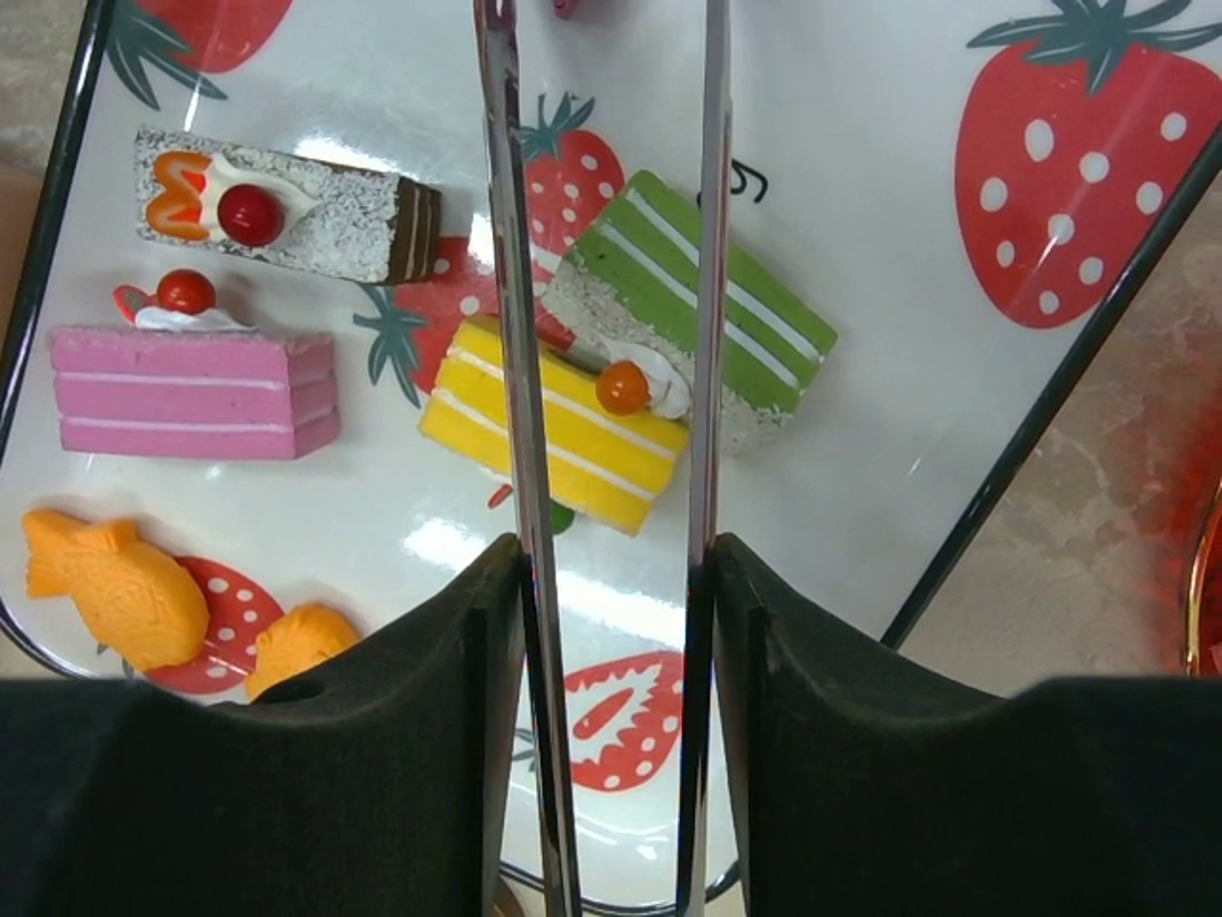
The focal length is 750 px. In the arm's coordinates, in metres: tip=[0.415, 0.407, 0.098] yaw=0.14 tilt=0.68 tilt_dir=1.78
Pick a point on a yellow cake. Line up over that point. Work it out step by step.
Yellow cake: at (608, 463)
Spot straight below the gripper: (630, 491)
Offset right in the picture: about -0.005 m
Offset up in the picture: about 0.007 m
Picture right, in the arm's axes = (cos(yaw), sin(yaw)) = (cos(0.14), sin(0.14)) = (0.990, 0.140)
Picture up, in the arm's axes = (-sin(yaw), cos(yaw)) = (-0.140, 0.990)
Move = offset right * picture right + offset up * picture up = -0.005 * (0.990, 0.140) + 0.007 * (-0.140, 0.990) = (-0.006, 0.006) m
Goal = tip + move = (0.415, 0.407) + (-0.006, 0.006) = (0.409, 0.413) m
Distance to move = sqrt((-0.006)^2 + 0.006^2) = 0.008 m
Lined up before moving (within 0.02 m)? 0.008 < 0.02, so yes
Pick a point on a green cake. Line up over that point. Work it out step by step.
Green cake: at (625, 281)
Spot straight below the gripper: (630, 491)
Offset right in the picture: about 0.000 m
Offset up in the picture: about 0.052 m
Picture right, in the arm's axes = (cos(yaw), sin(yaw)) = (cos(0.14), sin(0.14)) = (0.990, 0.140)
Picture up, in the arm's axes = (-sin(yaw), cos(yaw)) = (-0.140, 0.990)
Move = offset right * picture right + offset up * picture up = 0.000 * (0.990, 0.140) + 0.052 * (-0.140, 0.990) = (-0.007, 0.051) m
Goal = tip + move = (0.415, 0.407) + (-0.007, 0.051) = (0.408, 0.458) m
Distance to move = sqrt((-0.007)^2 + 0.051^2) = 0.051 m
Lined up before moving (within 0.02 m)? 0.051 >= 0.02, so no
